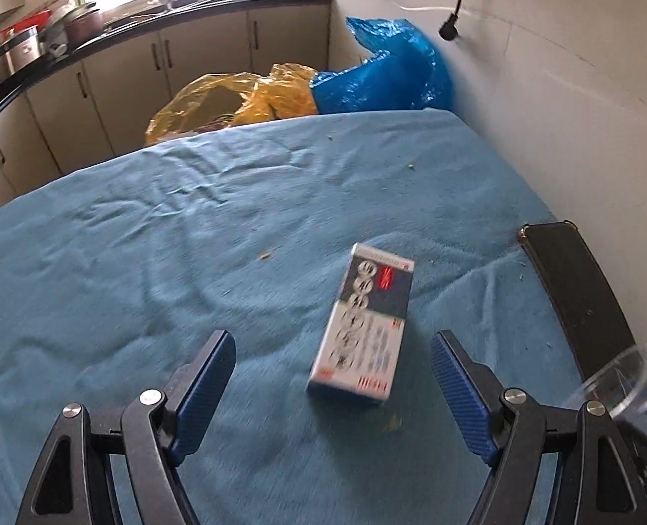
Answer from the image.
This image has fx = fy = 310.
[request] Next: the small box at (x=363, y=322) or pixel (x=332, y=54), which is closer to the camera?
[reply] That would be the small box at (x=363, y=322).
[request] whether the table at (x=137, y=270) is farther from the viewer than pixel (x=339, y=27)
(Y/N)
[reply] N
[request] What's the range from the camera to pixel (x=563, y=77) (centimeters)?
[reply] I'd estimate 25 centimetres.
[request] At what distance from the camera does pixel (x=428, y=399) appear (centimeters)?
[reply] The depth is 15 centimetres.
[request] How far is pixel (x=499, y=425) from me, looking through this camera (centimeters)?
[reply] Somewhere near 6 centimetres.
